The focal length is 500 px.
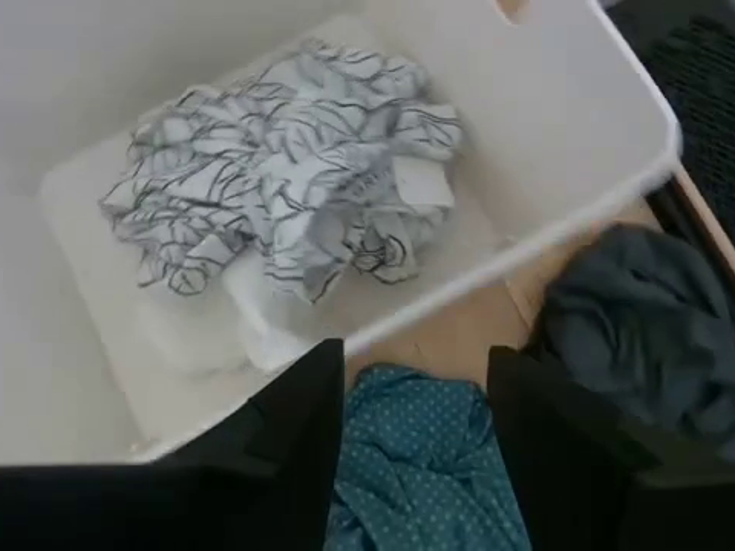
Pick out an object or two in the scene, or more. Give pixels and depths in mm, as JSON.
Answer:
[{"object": "teal dotted cloth", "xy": [409, 446], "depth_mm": 365}, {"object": "dark grey garment", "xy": [646, 328], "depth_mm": 344}]

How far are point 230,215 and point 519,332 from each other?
23.9cm

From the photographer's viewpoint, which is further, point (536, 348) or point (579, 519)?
point (536, 348)

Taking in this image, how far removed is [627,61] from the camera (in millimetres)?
195

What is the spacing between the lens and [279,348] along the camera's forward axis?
29.8 centimetres

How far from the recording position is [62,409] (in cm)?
33.3

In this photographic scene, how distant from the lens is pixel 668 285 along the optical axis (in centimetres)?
36.2

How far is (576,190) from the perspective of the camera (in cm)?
25.6

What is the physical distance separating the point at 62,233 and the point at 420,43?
0.328 metres

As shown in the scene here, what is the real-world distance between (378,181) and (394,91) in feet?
0.272

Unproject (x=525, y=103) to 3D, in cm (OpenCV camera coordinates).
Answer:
(8.8, -9.6, 27.3)

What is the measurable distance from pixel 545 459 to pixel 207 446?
5.2cm

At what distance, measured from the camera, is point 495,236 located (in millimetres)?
378

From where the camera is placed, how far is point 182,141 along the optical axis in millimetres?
349

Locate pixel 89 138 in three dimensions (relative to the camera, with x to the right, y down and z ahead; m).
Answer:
(-0.232, -0.115, 0.414)

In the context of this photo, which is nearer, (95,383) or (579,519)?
(579,519)

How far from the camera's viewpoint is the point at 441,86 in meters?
0.359
